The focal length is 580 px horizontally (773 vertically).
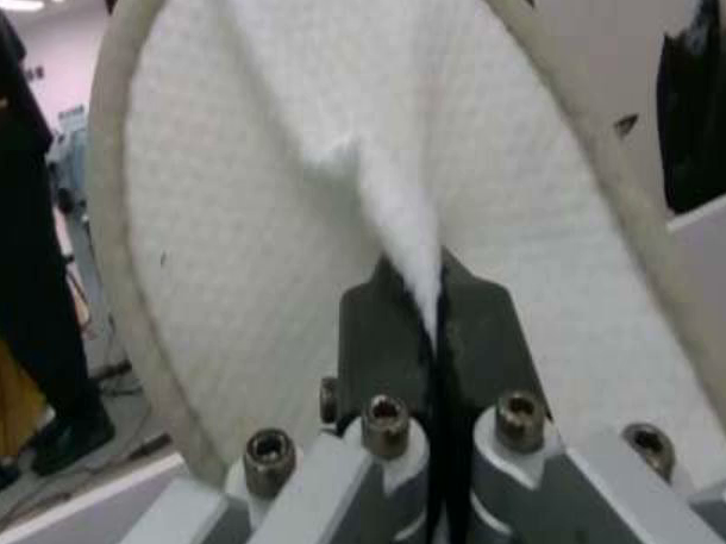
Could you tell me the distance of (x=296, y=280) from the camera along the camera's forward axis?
5.12 inches

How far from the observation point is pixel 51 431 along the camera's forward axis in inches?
78.63

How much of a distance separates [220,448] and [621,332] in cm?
9.8

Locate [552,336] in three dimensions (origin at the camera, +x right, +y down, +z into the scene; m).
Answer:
(0.045, 0.011, 0.138)

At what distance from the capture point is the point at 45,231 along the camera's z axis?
1911 millimetres

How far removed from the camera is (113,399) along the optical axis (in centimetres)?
238.7

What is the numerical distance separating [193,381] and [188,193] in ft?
0.10

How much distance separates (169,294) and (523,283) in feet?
0.27

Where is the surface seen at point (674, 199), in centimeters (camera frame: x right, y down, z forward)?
(79.4, -14.0, 147.2)

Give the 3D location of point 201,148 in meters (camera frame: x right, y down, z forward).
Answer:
(-0.037, -0.022, 0.133)

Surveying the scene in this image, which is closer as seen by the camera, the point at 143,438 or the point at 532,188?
the point at 532,188

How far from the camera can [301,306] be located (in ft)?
0.43

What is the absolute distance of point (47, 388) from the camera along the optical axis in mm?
1961

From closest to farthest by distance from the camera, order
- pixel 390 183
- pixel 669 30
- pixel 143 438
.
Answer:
pixel 390 183 → pixel 669 30 → pixel 143 438

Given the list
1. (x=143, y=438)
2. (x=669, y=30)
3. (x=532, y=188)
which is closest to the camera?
(x=532, y=188)

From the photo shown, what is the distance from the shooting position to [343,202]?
0.13 meters

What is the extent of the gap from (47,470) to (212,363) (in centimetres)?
216.8

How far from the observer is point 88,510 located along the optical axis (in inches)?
24.45

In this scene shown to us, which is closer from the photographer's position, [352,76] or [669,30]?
[352,76]

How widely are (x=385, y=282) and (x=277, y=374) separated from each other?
0.03 m

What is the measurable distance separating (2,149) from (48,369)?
558mm

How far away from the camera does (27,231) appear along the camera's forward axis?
1.87 meters

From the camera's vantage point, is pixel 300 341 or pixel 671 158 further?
pixel 671 158
